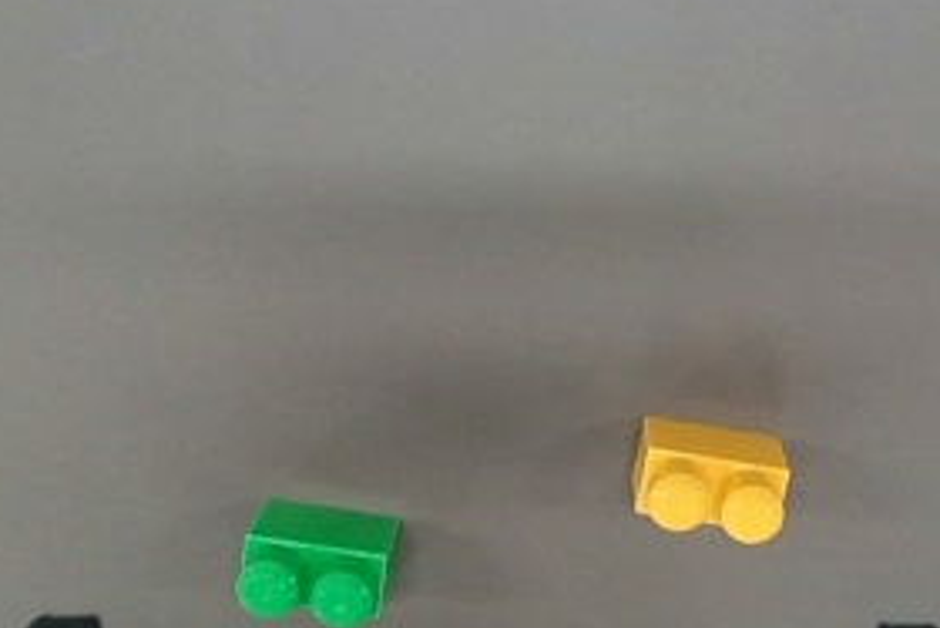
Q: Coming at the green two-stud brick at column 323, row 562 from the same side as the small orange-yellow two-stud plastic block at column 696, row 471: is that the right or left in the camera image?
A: Right.
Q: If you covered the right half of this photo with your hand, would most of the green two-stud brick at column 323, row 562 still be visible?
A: Yes.
